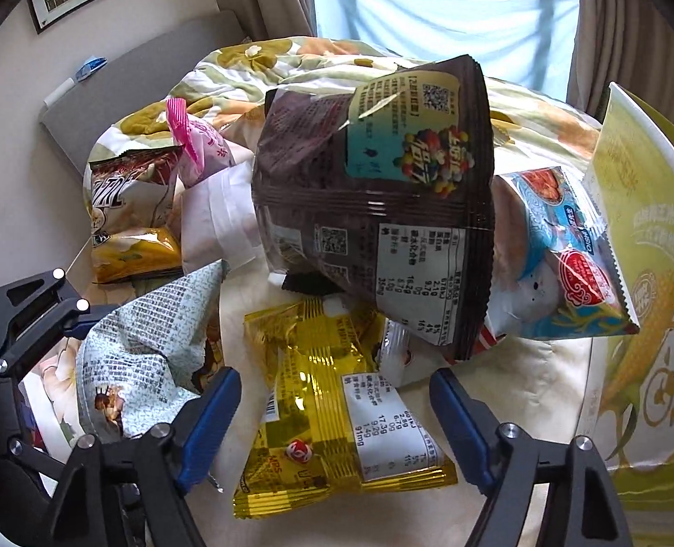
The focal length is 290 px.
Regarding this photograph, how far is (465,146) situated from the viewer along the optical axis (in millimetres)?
82

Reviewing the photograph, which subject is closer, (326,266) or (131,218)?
(326,266)

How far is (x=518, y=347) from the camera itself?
0.431 feet

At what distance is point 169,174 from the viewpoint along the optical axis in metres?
0.179

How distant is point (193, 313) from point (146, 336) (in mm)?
29

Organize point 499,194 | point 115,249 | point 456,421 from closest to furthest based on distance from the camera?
point 456,421 → point 499,194 → point 115,249

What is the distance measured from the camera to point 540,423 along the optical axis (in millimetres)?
107

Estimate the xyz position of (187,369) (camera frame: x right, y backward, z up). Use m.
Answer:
(-0.077, -0.127, -0.048)

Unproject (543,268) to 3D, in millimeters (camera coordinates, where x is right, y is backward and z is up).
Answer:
(76, -85, 4)

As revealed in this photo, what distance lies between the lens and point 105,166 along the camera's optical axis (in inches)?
6.60

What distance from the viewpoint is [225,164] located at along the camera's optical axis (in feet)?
0.728

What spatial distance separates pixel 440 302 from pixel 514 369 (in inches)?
2.99

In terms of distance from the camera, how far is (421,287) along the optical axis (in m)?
0.098

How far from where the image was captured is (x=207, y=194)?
19.2 cm

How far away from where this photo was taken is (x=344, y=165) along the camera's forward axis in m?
0.093

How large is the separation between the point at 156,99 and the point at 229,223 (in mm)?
1130

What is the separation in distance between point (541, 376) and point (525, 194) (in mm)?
98

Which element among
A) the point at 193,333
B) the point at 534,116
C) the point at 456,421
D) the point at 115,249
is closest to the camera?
the point at 456,421

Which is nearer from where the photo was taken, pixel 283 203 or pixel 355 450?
pixel 355 450

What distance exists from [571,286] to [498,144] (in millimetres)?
589

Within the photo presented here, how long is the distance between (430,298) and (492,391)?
0.244 ft

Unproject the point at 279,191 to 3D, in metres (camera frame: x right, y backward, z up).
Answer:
(-0.023, -0.110, 0.033)

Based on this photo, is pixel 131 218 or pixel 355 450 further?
pixel 131 218
